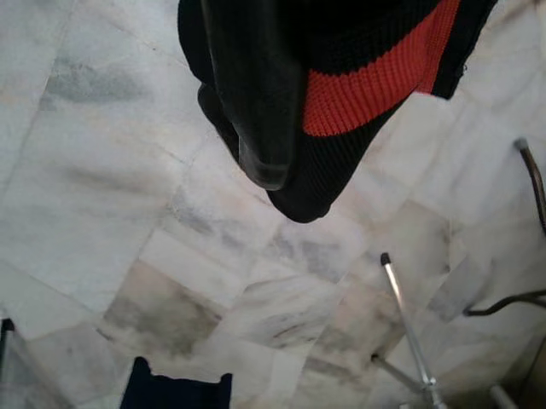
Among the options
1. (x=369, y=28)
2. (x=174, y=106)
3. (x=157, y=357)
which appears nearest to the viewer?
(x=369, y=28)

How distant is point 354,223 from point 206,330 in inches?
20.87

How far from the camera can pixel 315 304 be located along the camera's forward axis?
101.9 centimetres

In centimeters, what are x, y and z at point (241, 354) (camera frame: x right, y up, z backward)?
(-10.0, -45.7, -107.7)

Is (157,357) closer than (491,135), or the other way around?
(491,135)

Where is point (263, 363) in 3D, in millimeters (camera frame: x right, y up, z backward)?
(-31, -500, -1112)

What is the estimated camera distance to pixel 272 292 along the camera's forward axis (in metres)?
0.97

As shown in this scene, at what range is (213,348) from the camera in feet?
3.43

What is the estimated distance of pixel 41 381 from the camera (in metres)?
1.01

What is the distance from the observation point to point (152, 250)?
0.86 m

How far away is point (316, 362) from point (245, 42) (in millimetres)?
1220

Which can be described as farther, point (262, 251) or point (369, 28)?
point (262, 251)

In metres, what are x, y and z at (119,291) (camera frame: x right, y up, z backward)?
(-0.405, -0.215, -0.900)

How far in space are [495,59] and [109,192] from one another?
37.01 inches

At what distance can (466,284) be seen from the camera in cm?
105.5

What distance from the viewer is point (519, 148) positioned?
0.85 meters

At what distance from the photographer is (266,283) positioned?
37.59 inches

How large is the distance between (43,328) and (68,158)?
0.51 meters

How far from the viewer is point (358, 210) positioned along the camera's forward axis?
88.8 centimetres

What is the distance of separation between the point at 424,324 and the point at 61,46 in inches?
48.47

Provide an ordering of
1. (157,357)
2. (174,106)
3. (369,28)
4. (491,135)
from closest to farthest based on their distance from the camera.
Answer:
(369,28) → (174,106) → (491,135) → (157,357)

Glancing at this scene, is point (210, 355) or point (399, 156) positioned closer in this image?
point (399, 156)

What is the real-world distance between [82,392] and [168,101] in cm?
94.8
